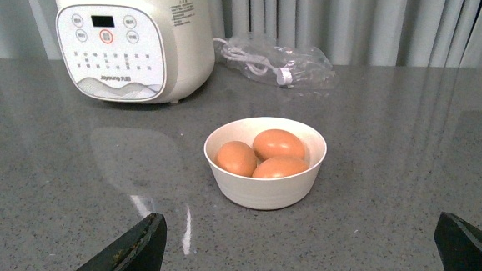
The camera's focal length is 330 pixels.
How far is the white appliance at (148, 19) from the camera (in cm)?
45.9
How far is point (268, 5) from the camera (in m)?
0.660
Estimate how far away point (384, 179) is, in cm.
35.5
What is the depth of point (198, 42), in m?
0.500
